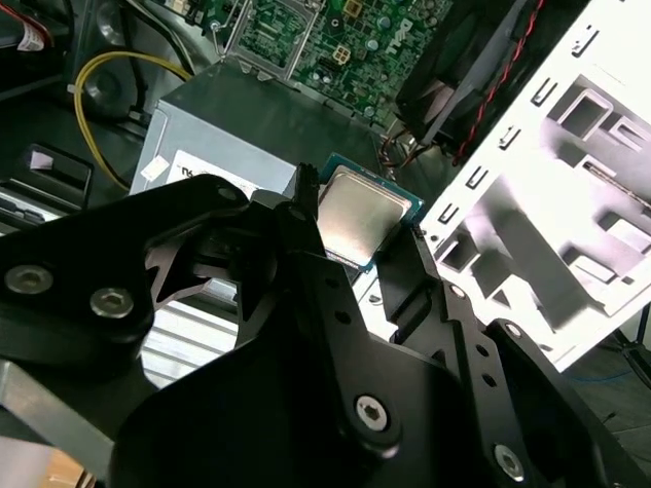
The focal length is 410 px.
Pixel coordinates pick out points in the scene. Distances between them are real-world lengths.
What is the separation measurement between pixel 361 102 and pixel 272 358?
0.287 meters

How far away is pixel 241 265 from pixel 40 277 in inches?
2.00

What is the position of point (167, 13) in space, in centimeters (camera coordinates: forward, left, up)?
(29.5, 11.6, 16.9)

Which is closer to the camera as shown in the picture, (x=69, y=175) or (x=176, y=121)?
(x=176, y=121)

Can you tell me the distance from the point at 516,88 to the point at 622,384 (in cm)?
223.7

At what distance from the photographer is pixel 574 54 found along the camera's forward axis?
16.0cm

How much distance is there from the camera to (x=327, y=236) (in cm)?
15.1

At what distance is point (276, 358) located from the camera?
0.075m

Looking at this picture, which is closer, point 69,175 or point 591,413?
point 591,413

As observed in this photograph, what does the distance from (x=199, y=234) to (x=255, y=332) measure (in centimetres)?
2.7

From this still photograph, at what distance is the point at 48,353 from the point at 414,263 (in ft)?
0.347

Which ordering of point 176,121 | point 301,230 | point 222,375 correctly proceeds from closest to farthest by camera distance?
point 222,375, point 301,230, point 176,121

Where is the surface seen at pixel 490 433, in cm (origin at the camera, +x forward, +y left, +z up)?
(7.1, -2.9, -3.3)

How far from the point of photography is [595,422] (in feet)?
0.294

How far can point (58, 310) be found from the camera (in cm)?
6.0

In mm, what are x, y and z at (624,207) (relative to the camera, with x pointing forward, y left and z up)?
(383, -283, 35)

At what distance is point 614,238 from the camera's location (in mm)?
401

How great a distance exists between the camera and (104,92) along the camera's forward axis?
331 mm

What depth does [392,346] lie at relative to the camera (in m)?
0.090

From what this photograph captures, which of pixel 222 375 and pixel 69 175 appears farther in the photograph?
pixel 69 175

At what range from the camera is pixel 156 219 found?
8.7cm

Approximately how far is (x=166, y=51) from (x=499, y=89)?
254 mm

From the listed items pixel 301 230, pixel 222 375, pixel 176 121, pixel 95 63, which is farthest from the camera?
pixel 95 63
